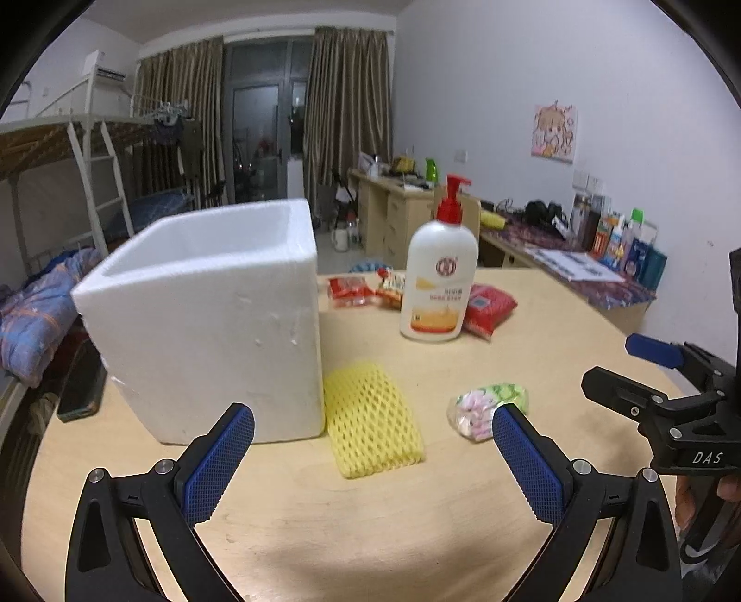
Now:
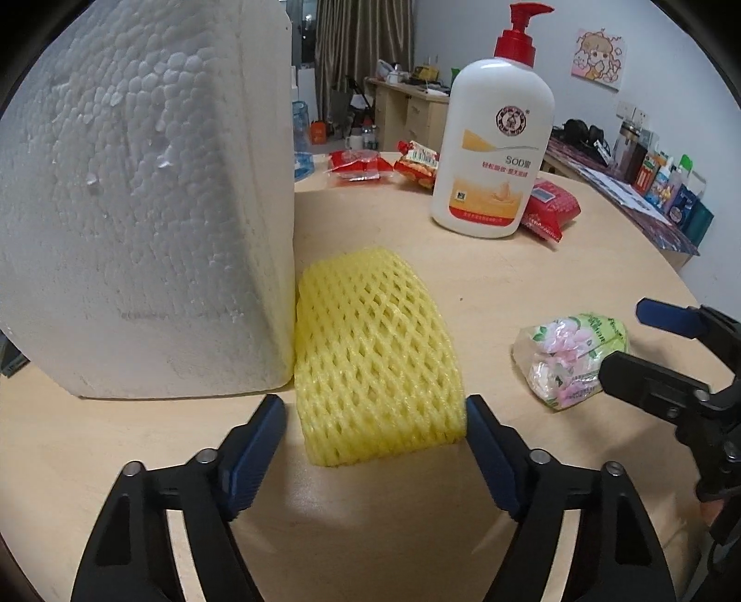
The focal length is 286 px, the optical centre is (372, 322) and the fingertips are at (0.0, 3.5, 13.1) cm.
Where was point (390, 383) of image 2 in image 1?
[380, 432]
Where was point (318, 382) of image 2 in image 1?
[343, 434]
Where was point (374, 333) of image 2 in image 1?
[369, 409]
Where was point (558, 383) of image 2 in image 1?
[472, 426]
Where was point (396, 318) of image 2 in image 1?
[380, 401]
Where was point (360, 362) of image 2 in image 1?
[364, 423]
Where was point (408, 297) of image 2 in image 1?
[386, 389]
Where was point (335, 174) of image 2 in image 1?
[334, 300]
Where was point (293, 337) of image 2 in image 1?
[325, 411]
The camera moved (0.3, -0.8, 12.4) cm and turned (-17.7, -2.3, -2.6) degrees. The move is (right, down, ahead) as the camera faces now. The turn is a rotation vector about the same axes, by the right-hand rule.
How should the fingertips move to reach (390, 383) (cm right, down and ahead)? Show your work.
In image 1: (380, 432)
Lens distortion: too large to triangulate
Depth by eye: about 10.9 cm
Right of the camera = (x - centre x) * depth / focal length = (390 - 372) * 10.9 / 286 = 0.7 cm
Down from the camera = (y - centre y) * depth / focal length = (383 - 322) * 10.9 / 286 = 2.3 cm
From the fingertips = (right, down, depth) - fingertips = (0.7, 2.3, 10.9) - (0.0, 3.5, 13.1) = (0.7, -1.2, -2.2) cm
Between the fingers? maybe
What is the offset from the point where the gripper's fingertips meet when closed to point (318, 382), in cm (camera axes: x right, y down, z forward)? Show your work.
In image 1: (343, 434)
Lens distortion: too large to triangulate
Depth by eye: about 11.2 cm
Right of the camera = (x - centre x) * depth / focal length = (318 - 372) * 11.2 / 286 = -2.1 cm
Down from the camera = (y - centre y) * depth / focal length = (382 - 322) * 11.2 / 286 = 2.3 cm
From the fingertips = (right, down, depth) - fingertips = (-2.1, 2.3, 11.2) - (0.0, 3.5, 13.1) = (-2.1, -1.2, -1.9) cm
Between the fingers? maybe
